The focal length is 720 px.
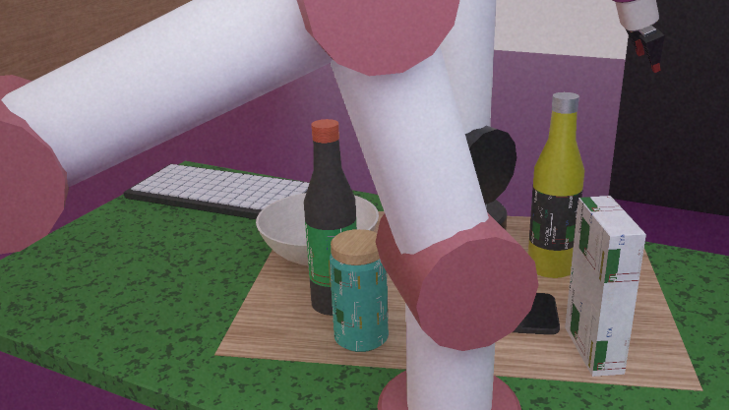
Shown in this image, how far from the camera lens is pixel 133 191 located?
46.42 inches

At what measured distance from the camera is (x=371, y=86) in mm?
480

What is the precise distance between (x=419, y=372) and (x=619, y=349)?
0.787 ft

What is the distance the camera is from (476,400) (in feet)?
2.02

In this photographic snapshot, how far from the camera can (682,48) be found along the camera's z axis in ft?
8.72

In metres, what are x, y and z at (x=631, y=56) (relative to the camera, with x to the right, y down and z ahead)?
(1.017, -0.567, 2.747)

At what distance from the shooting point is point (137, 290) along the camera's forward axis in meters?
0.92

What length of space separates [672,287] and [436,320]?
473 millimetres

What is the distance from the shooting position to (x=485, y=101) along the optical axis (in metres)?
0.93

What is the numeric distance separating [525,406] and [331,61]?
1.335 feet

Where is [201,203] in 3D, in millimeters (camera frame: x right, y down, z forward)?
(-259, -3, 1128)

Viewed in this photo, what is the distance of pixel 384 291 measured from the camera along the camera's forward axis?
0.77 metres

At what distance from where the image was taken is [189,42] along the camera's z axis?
1.503 feet

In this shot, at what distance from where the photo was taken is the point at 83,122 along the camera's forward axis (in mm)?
471

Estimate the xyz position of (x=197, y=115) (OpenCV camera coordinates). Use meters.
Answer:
(-0.114, -0.061, 0.485)

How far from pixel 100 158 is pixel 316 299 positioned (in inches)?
16.17

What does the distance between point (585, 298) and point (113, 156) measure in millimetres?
492

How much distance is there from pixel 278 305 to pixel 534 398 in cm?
32.8
